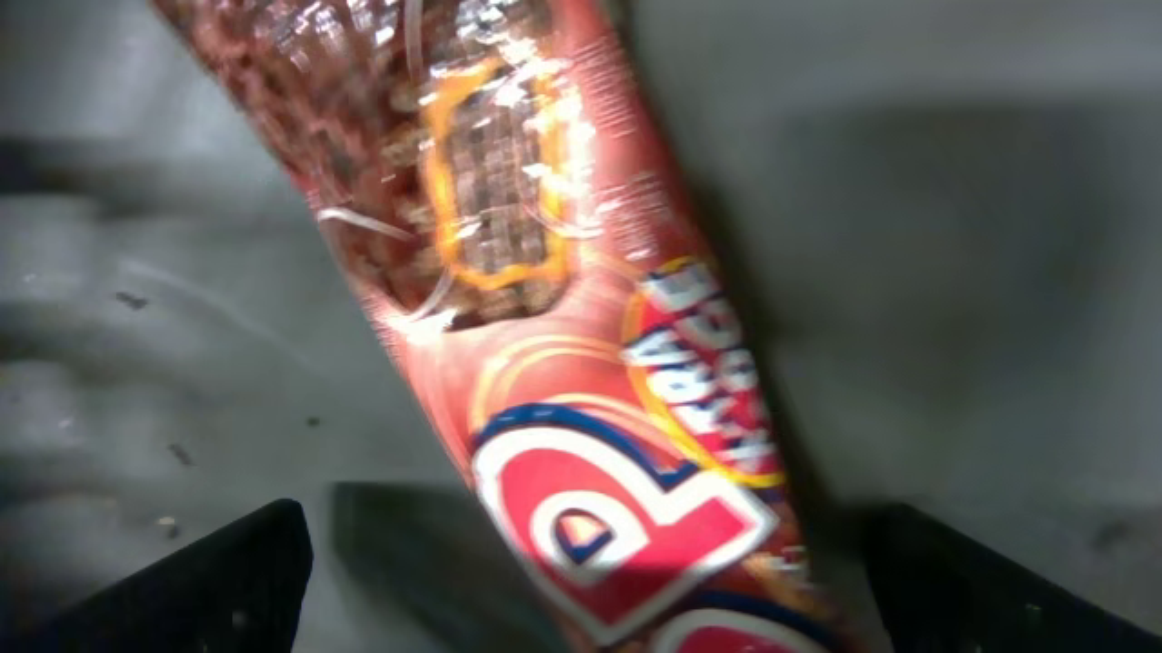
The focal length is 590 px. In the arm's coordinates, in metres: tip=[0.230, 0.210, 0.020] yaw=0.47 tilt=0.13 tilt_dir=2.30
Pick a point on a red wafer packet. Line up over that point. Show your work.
Red wafer packet: at (449, 118)
Going straight down, the gripper lands at: (579, 535)
Gap right in the picture: about -0.016 m
Gap up in the picture: about 0.063 m
Picture right, in the arm's axes = (cos(yaw), sin(yaw)) = (cos(0.47), sin(0.47)) = (0.892, 0.453)
Picture up, in the arm's axes = (-sin(yaw), cos(yaw)) = (-0.453, 0.892)
Move = gap right * picture right + gap up * picture up = -0.016 * (0.892, 0.453) + 0.063 * (-0.453, 0.892) = (-0.043, 0.049) m
Goal = tip + move = (0.230, 0.210) + (-0.043, 0.049) = (0.187, 0.259) m
Distance to move = sqrt((-0.043)^2 + 0.049^2) = 0.065 m
Already lined up (within 0.02 m)? 0.065 >= 0.02, so no
